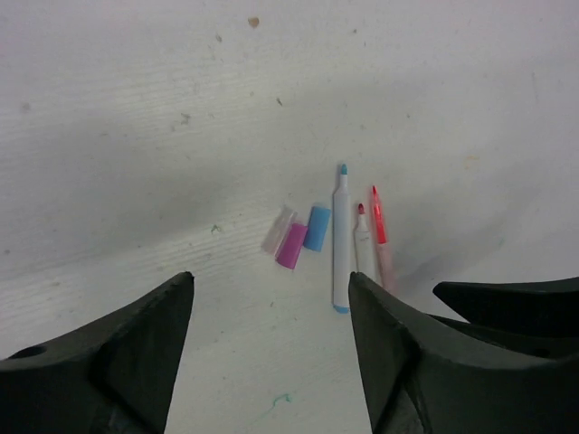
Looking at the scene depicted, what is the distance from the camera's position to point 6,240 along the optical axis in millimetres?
174

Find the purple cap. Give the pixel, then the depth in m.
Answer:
(292,245), 0.238 m

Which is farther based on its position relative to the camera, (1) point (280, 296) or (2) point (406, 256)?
(2) point (406, 256)

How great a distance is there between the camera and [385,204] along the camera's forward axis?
10.84 inches

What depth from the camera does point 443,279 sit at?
12.74 inches

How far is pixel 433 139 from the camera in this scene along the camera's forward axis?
284mm

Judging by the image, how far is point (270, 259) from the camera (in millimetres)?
241

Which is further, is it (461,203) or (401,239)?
(461,203)

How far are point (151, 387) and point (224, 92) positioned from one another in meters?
0.161

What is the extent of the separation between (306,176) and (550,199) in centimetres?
29.9

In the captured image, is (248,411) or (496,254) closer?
(248,411)

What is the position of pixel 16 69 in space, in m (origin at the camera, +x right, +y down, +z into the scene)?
(-0.130, -0.070, 0.163)

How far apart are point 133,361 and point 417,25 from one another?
0.276m

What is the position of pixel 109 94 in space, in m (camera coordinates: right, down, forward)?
(-0.096, -0.065, 0.181)

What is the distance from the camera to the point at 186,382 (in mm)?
232

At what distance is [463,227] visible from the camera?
12.65 inches

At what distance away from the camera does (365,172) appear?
26.1cm

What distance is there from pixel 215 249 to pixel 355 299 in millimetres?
114
